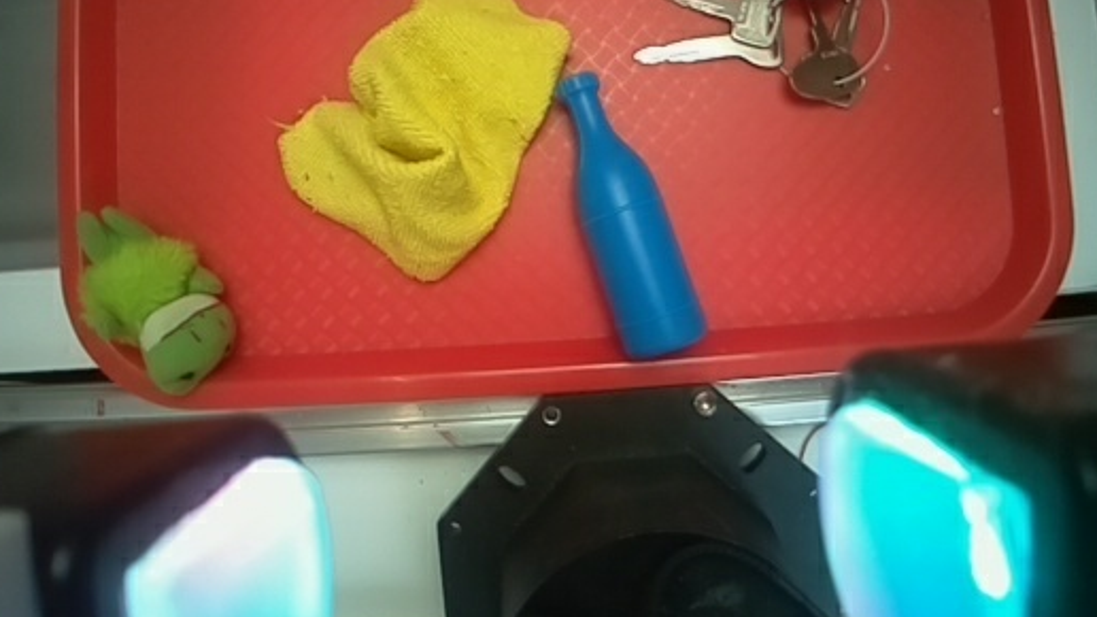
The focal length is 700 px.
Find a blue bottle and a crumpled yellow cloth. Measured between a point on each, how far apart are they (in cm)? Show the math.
Blue bottle: at (632, 222), depth ≈ 25.3 cm
Crumpled yellow cloth: at (430, 126), depth ≈ 23.8 cm
Gap in the image plane ≈ 7.7 cm
Depth gap = 25.3 - 23.8 = 1.5 cm
Total distance = √(gap in the image plane² + depth gap²) = √(7.7² + 1.5²) = 7.8 cm
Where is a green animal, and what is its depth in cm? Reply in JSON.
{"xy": [152, 301], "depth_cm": 24.9}
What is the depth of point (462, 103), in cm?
26.1
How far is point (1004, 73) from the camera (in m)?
0.292
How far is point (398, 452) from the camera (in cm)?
28.2
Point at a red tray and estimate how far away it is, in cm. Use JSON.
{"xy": [936, 264], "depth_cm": 28.7}
